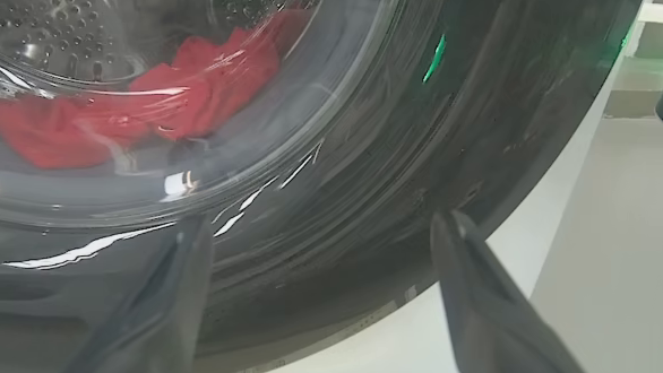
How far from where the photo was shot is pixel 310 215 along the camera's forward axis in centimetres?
30.5

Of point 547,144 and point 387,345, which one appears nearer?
point 547,144

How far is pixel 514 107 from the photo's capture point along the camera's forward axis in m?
0.269

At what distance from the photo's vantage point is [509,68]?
26.1cm

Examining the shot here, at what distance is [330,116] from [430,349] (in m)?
0.209

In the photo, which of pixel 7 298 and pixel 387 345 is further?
pixel 387 345

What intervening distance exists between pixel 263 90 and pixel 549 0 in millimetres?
160

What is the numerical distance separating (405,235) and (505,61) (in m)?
0.103

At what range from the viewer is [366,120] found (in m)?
0.292

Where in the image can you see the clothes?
[139,106]

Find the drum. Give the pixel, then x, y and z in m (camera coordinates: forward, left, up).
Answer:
(49, 16), at (0.308, 0.160, 0.097)

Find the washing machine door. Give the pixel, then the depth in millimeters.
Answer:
(536, 27), 251 millimeters

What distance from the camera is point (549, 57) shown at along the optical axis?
25.6cm

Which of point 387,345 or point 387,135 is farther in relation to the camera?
point 387,345

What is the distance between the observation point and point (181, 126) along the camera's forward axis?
1.083 ft

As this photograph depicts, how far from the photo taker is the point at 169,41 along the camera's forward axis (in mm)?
325

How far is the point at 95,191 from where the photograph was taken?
317 millimetres

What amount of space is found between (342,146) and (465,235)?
0.208 metres

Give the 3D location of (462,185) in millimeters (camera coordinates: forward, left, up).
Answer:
(288, -68, 0)

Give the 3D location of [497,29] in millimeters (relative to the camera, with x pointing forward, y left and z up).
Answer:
(254, -77, 72)
